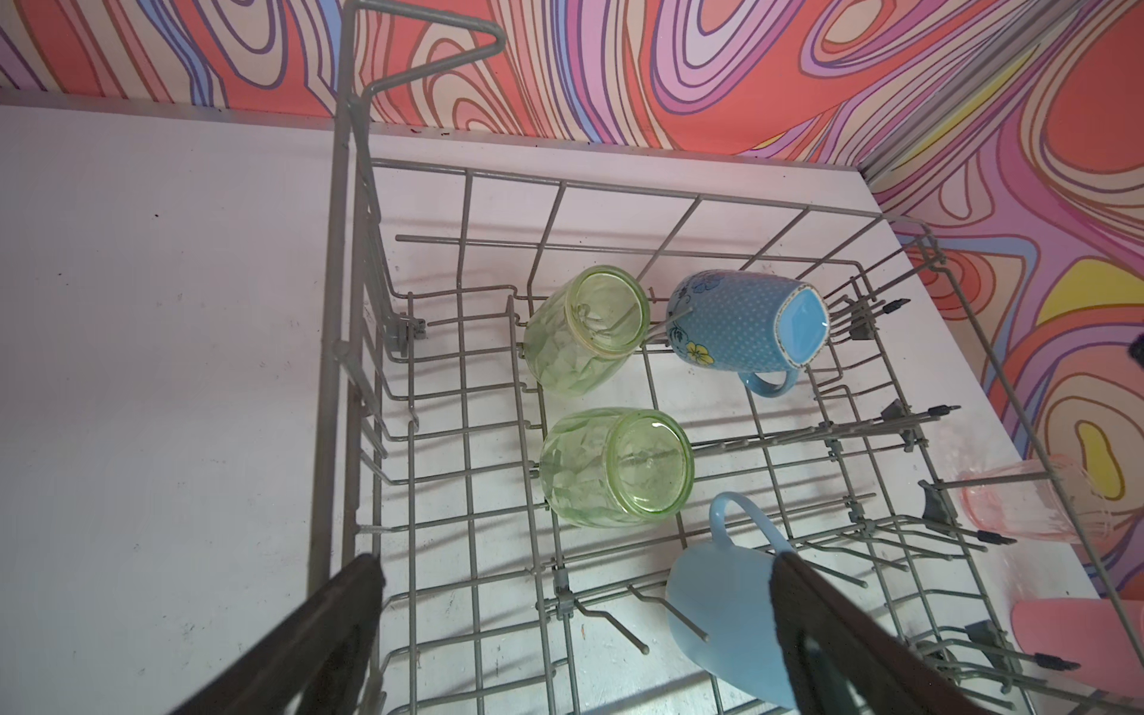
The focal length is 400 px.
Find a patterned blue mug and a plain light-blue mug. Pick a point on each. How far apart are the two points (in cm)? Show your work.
Patterned blue mug: pixel (752, 323), depth ≈ 27.9 cm
Plain light-blue mug: pixel (721, 574), depth ≈ 27.2 cm
Offset across the image ≈ 16.2 cm
Depth offset = 27.9 - 27.2 = 0.7 cm
Total distance = sqrt(offset across the image^2 + depth offset^2) = sqrt(16.2^2 + 0.7^2) = 16.2 cm
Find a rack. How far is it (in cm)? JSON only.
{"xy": [423, 353], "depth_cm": 35.8}
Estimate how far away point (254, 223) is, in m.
0.365
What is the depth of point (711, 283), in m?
0.322
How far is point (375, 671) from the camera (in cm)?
23.5
